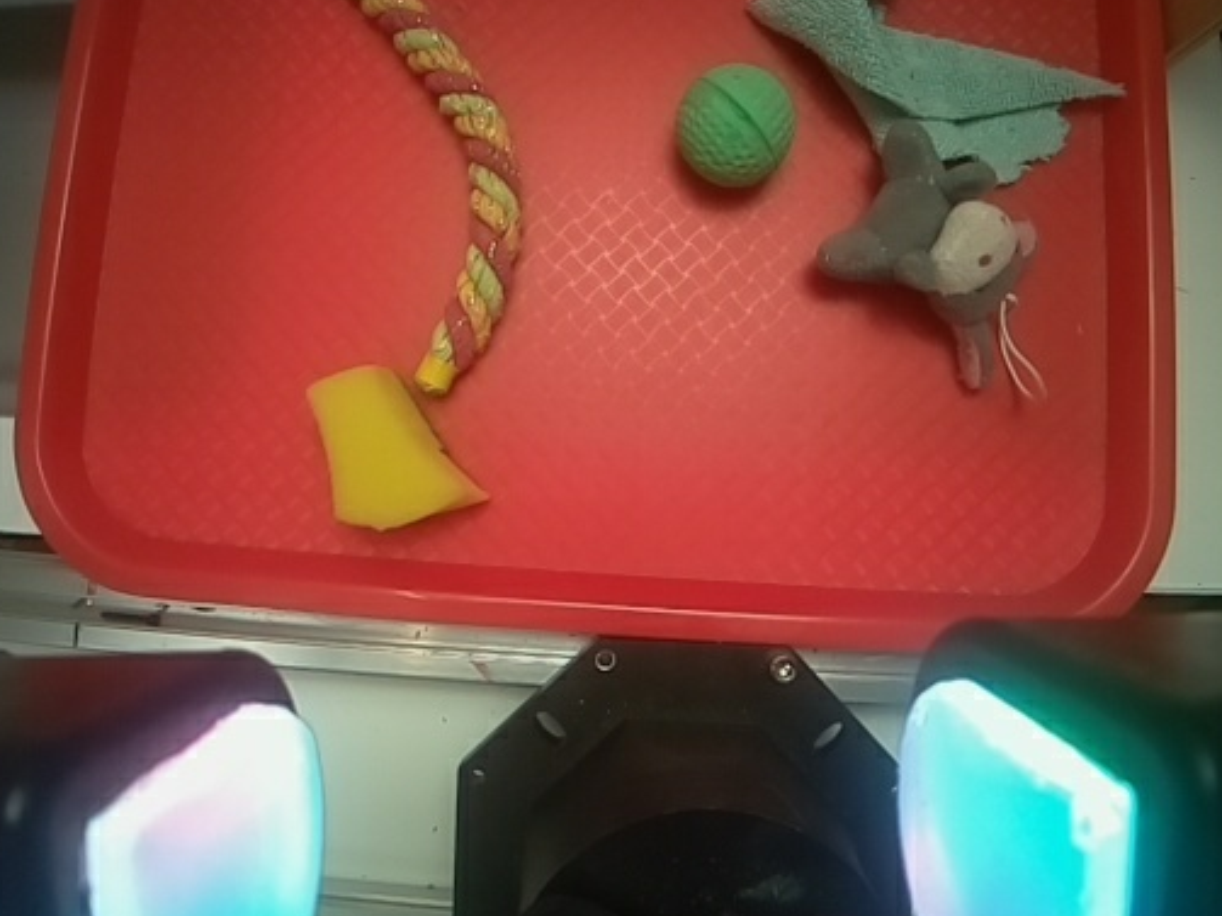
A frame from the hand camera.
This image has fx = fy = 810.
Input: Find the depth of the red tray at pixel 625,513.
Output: 28.3 centimetres.
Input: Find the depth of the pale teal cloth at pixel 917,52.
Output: 28.0 centimetres.
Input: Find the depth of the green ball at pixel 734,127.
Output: 26.2 centimetres.
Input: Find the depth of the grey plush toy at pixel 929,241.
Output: 25.8 centimetres.
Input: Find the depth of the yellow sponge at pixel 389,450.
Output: 25.8 centimetres.
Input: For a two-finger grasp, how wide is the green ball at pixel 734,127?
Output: 3.9 centimetres.
